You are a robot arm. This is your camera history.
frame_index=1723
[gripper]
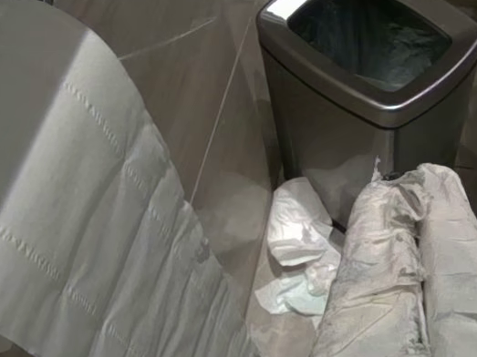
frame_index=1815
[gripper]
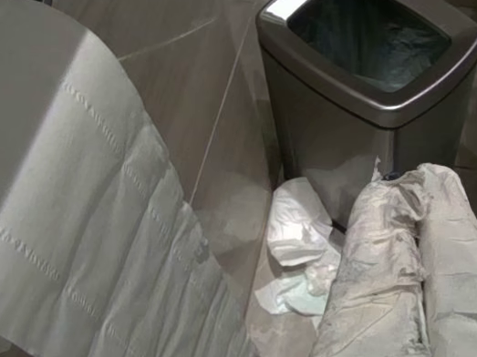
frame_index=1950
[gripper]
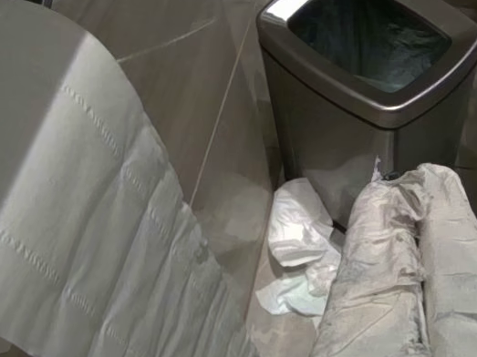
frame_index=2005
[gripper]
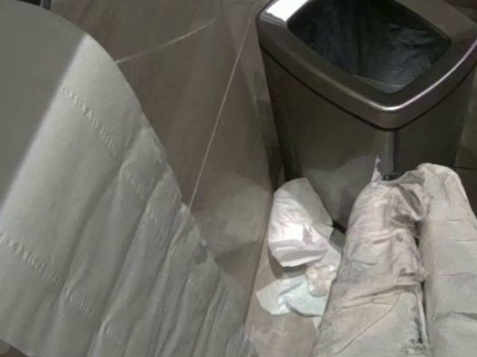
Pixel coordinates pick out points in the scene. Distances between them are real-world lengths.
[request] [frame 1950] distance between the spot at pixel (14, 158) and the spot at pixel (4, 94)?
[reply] The spot at pixel (14, 158) and the spot at pixel (4, 94) sit about 2.1 centimeters from each other.
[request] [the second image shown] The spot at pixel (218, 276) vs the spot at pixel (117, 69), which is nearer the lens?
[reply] Between the spot at pixel (218, 276) and the spot at pixel (117, 69), the one closer to the camera is the spot at pixel (117, 69).
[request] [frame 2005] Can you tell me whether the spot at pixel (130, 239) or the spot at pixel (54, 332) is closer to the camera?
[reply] Of the spot at pixel (130, 239) and the spot at pixel (54, 332), the one in front from the camera's view is the spot at pixel (54, 332).
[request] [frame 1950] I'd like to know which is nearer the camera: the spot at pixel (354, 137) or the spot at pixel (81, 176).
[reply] Of the two, the spot at pixel (354, 137) and the spot at pixel (81, 176), the one nearest the camera is the spot at pixel (81, 176).
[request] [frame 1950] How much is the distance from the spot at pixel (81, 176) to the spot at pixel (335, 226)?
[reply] The distance separating the spot at pixel (81, 176) and the spot at pixel (335, 226) is roughly 67.2 centimeters.
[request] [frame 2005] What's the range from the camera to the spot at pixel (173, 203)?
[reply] The spot at pixel (173, 203) sits 28.1 centimeters from the camera.
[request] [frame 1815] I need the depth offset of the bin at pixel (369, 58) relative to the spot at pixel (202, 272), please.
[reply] The camera's distance to the bin at pixel (369, 58) is greater than its distance to the spot at pixel (202, 272) by 45.0 centimeters.
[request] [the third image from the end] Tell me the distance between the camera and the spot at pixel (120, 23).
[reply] The camera sees the spot at pixel (120, 23) at a depth of 41.7 centimeters.
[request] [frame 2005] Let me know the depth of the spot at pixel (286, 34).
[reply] The spot at pixel (286, 34) is at a depth of 67.1 centimeters.
